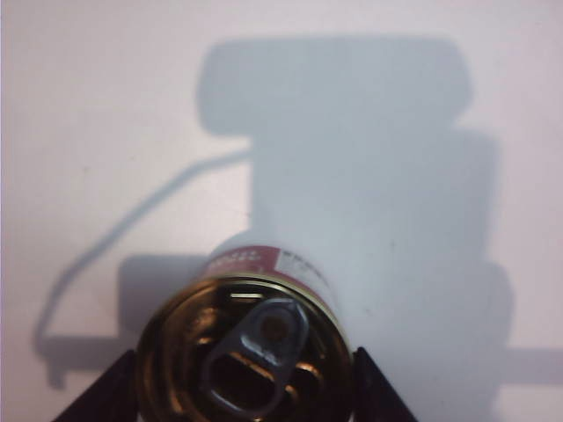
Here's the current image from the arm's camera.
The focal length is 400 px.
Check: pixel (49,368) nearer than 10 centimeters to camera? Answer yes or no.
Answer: no
